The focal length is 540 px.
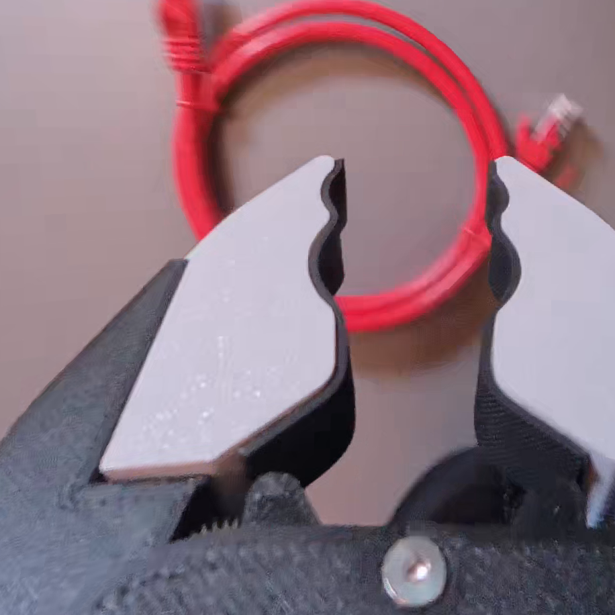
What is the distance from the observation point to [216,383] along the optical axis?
7.9 cm

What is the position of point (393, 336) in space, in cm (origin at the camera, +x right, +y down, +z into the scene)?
(3.5, 1.0, 21.3)

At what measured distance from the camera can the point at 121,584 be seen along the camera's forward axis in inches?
2.32

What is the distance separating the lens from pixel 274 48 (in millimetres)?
184

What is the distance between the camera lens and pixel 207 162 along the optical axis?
0.205 metres

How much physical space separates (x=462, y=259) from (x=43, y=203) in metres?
0.155

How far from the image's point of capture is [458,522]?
0.207 meters

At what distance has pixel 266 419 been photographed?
0.074 metres

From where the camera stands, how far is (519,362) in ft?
0.242

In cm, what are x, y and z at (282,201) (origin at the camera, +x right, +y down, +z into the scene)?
(-0.4, -2.2, 10.9)

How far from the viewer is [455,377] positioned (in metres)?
0.214

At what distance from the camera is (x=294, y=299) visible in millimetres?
89

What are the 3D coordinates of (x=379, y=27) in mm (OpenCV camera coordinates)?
(26, -105, 185)
